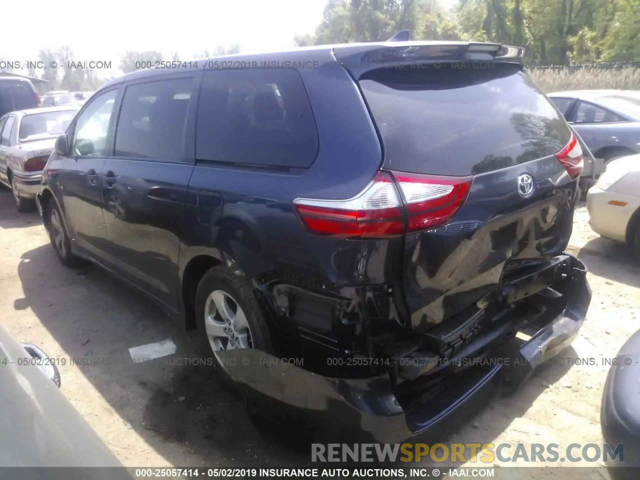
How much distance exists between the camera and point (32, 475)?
1.13 metres

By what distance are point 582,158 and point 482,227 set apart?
119 cm

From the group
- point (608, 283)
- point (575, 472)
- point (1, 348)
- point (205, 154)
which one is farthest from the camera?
point (608, 283)

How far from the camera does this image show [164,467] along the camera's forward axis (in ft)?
8.40

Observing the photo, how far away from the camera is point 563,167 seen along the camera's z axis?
8.70 feet

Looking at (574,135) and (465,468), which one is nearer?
(465,468)

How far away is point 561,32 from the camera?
3294cm

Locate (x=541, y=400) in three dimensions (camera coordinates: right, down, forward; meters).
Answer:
(1.29, 0.94, 2.86)

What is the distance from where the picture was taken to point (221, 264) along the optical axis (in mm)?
2719

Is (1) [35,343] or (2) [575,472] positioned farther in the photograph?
(1) [35,343]

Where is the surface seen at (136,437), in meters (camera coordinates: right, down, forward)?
(-1.04, 1.11, 2.78)

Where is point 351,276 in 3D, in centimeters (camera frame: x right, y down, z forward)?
(13, 15, 200)

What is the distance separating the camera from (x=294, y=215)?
2.16m

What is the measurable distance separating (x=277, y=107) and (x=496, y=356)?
70.0 inches

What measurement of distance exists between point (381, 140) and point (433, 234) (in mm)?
451

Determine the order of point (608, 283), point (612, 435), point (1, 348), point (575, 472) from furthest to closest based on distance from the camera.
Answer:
point (608, 283) → point (575, 472) → point (612, 435) → point (1, 348)

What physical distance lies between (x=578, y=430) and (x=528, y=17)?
38.9 metres

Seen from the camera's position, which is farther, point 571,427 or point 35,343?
point 35,343

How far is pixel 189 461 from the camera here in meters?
2.58

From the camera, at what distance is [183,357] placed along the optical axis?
139 inches

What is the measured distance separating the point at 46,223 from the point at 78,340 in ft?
7.54

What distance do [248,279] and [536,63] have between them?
1458 inches

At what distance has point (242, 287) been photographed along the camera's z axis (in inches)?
101
